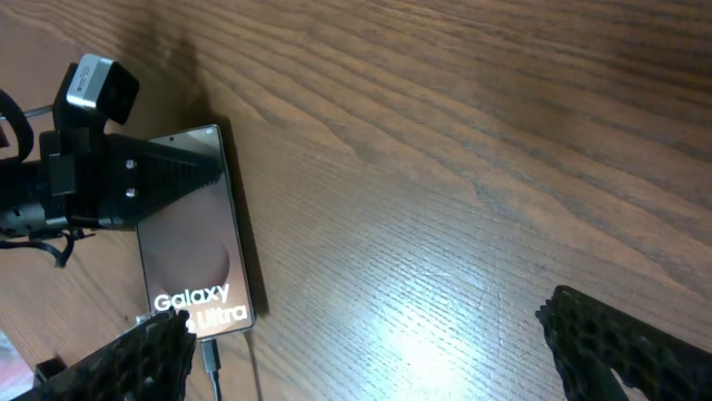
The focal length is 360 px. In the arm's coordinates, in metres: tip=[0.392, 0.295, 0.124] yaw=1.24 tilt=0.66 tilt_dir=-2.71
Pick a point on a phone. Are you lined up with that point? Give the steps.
Phone: at (189, 235)
Going straight down, the gripper lands at: (459, 265)
Error right in the image ≈ -0.206 m
Error up in the image ≈ 0.011 m
Image right, in the arm's axes = (cos(yaw), sin(yaw)) = (cos(1.24), sin(1.24)) = (0.325, 0.946)
Image up, in the arm's axes = (-sin(yaw), cos(yaw)) = (-0.946, 0.325)
Move = error right · image right + error up · image up = -0.206 · (0.325, 0.946) + 0.011 · (-0.946, 0.325) = (-0.077, -0.191) m
New position = tip + move = (0.392, 0.295) + (-0.077, -0.191) = (0.315, 0.104) m
Distance to move = √((-0.077)² + (-0.191)²) = 0.206 m
Lined up (within 0.02 m)? 0.206 ≥ 0.02, so no
